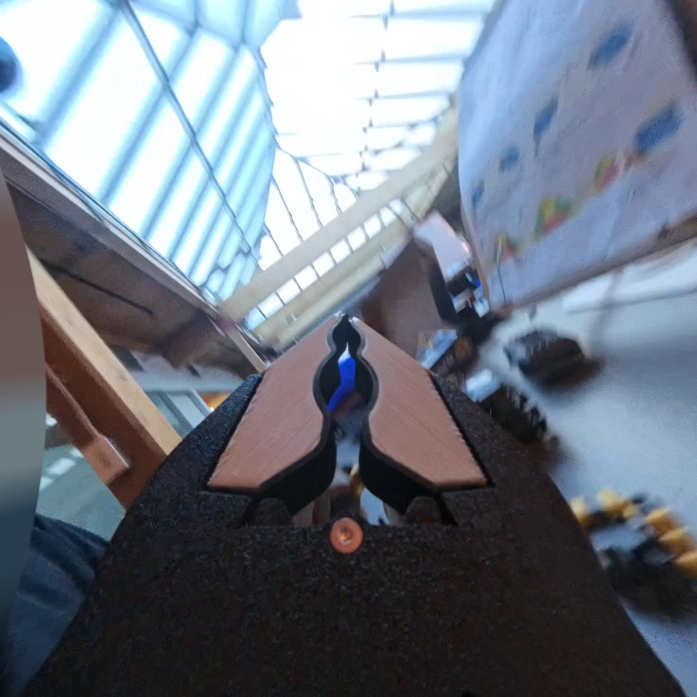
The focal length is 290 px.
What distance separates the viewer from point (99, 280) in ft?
11.360

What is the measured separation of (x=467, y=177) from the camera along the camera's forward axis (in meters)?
0.491

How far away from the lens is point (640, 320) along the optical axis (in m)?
0.304

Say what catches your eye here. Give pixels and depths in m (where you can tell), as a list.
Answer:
- glass roof (302, 94)
- printed sheet (573, 143): 0.321 m

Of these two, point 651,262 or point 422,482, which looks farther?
point 651,262

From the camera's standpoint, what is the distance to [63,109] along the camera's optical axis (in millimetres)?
2908

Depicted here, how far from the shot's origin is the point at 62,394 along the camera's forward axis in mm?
871

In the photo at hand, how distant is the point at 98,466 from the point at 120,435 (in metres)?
0.096

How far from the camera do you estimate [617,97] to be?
0.276 m

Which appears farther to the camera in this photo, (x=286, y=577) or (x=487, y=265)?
(x=487, y=265)

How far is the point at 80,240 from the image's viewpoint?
9.618ft

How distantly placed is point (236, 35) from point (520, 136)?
6355 mm

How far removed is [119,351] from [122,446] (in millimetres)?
4243

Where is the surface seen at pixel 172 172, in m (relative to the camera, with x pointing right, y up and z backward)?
(-2.729, 2.735, -4.538)

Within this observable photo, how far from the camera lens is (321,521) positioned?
206 millimetres

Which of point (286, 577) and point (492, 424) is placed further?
point (492, 424)

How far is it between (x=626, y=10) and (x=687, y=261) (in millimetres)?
248

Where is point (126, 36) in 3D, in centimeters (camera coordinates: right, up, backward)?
(-242.0, 340.7, -319.3)
